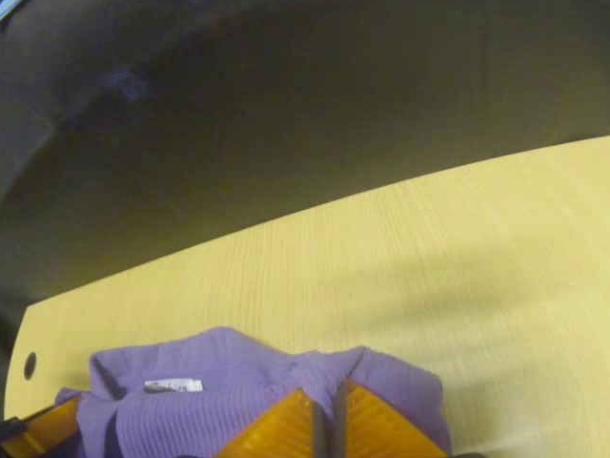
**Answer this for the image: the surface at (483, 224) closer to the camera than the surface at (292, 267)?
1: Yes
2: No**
1

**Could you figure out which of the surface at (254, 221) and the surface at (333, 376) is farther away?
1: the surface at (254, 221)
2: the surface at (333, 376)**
1

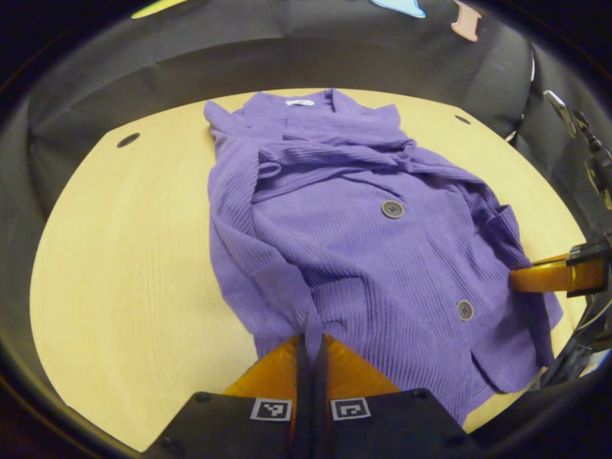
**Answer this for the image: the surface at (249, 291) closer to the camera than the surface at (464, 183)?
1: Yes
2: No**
1

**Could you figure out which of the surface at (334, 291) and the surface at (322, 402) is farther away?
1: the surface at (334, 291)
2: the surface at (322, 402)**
1

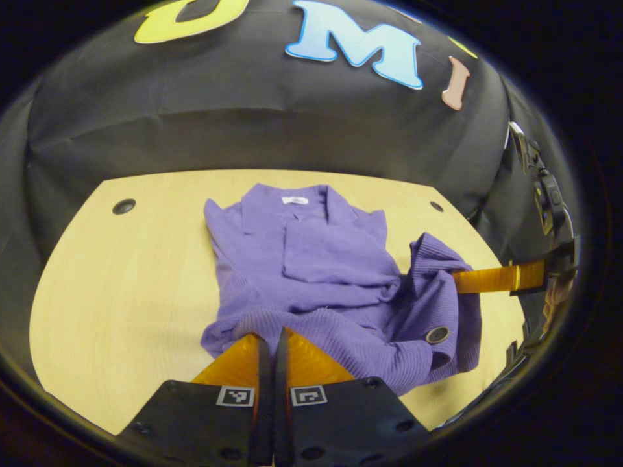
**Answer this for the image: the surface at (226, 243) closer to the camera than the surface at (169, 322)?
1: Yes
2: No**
2

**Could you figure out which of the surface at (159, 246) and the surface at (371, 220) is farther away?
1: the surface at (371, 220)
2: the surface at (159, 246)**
1

